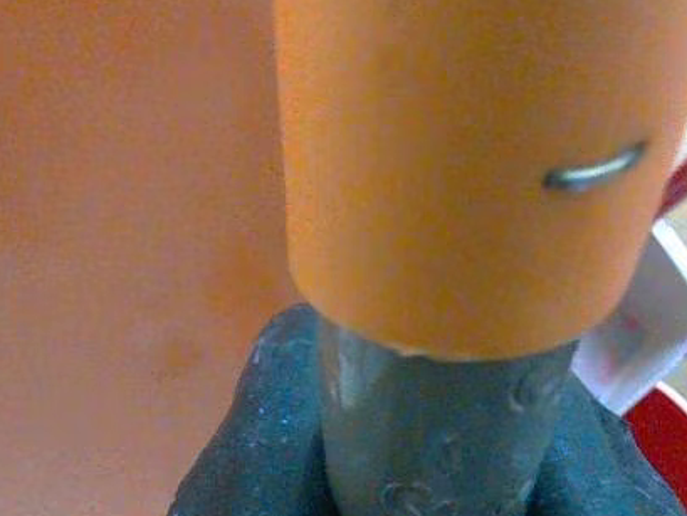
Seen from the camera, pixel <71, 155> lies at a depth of 546 mm.
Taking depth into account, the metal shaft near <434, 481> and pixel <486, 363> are 11 mm apart.
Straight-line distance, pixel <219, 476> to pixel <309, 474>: 8 mm.
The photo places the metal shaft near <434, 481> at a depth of 56 mm.
